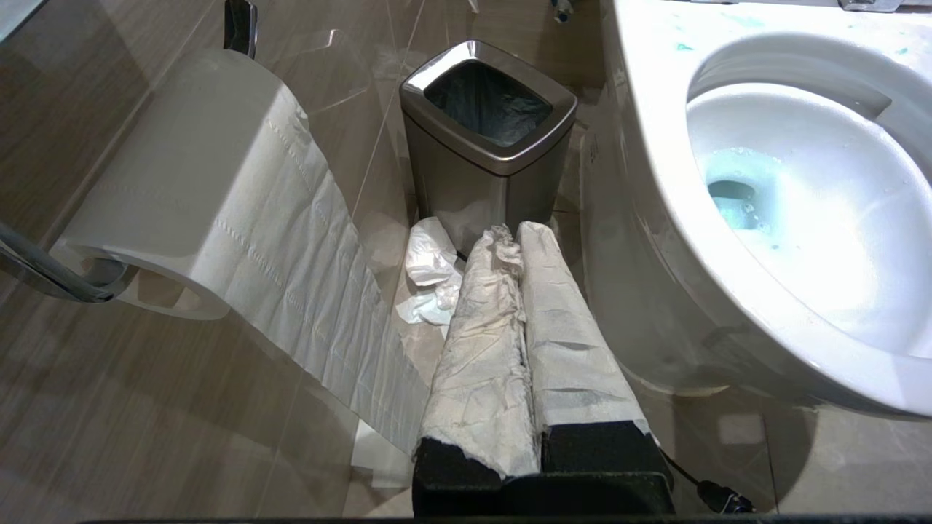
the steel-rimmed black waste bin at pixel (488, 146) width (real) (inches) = 9.7
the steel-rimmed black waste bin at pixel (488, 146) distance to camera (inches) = 24.2
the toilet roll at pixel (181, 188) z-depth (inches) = 6.9
